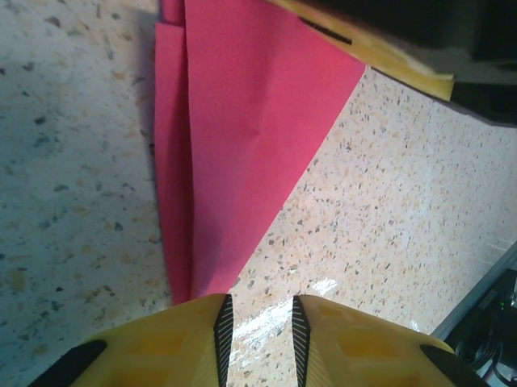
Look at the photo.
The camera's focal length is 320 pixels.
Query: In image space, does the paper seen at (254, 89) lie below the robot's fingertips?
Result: no
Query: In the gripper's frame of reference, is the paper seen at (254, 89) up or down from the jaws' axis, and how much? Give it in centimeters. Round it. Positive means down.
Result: -6
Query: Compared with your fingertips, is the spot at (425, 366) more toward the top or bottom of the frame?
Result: bottom
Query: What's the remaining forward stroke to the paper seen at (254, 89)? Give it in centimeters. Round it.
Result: 4
